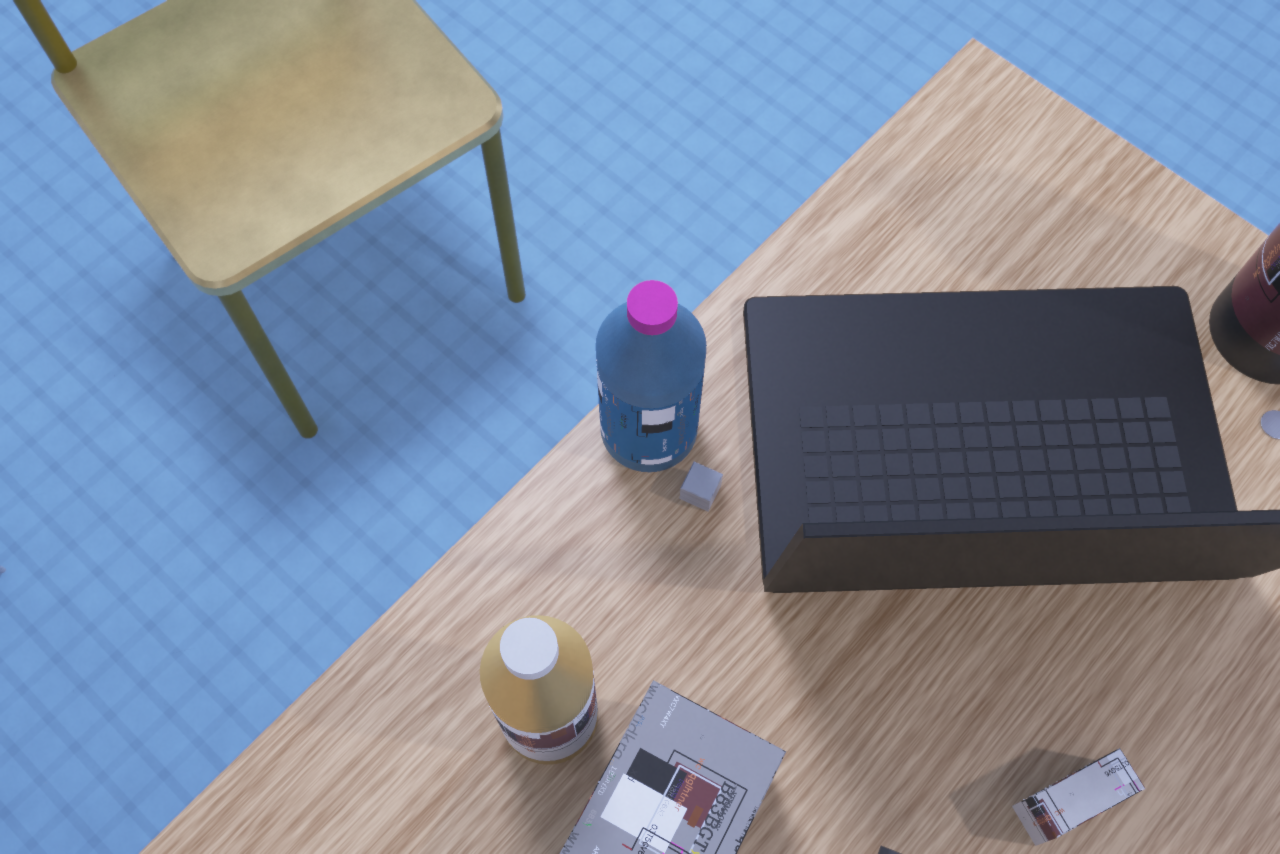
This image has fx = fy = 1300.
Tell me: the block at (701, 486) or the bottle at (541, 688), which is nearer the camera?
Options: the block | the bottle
the bottle
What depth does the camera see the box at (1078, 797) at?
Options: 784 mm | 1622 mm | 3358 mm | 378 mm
784 mm
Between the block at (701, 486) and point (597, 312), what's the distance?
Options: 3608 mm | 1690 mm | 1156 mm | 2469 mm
1156 mm
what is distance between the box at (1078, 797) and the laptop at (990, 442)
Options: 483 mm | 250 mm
250 mm
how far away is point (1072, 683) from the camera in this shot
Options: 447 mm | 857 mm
857 mm
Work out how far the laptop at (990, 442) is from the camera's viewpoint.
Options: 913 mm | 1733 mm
913 mm
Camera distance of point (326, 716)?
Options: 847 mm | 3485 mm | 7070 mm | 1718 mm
847 mm
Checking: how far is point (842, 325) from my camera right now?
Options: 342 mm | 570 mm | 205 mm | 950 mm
950 mm
